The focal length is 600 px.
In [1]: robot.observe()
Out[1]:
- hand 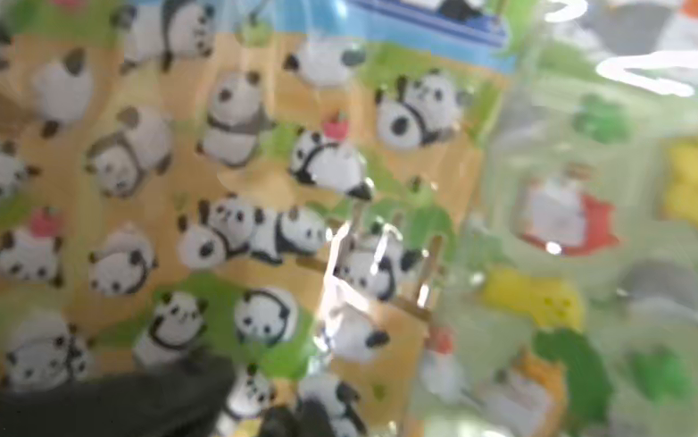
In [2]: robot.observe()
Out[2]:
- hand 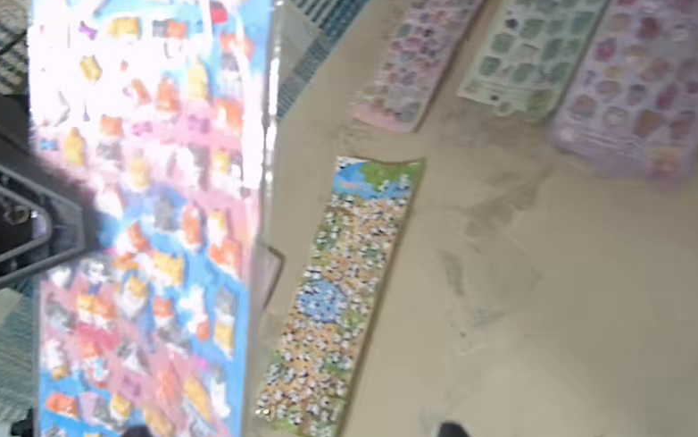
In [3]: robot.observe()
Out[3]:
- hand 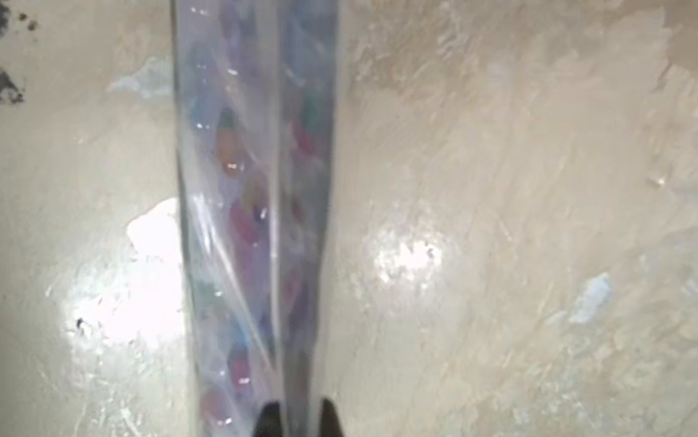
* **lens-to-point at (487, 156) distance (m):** 0.165
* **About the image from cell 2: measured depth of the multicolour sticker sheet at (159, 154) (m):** 0.151
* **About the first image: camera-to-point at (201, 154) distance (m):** 0.092
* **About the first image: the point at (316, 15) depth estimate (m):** 0.090
